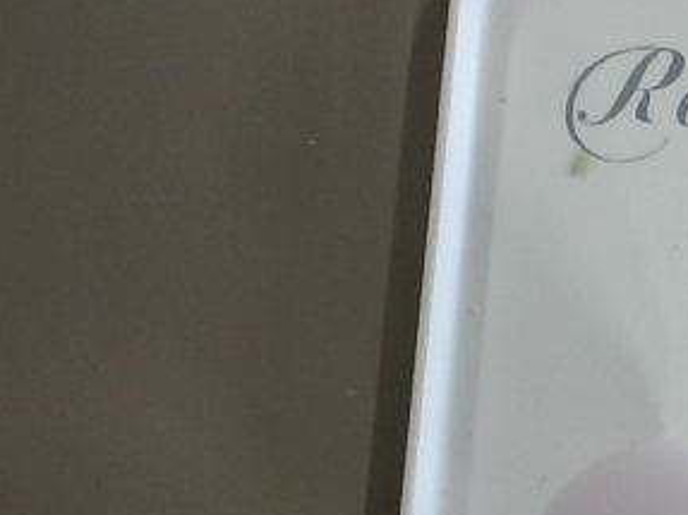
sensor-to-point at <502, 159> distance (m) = 0.247
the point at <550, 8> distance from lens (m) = 0.248
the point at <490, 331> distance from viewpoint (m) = 0.247
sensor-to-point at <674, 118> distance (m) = 0.247
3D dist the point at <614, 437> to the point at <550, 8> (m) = 0.098
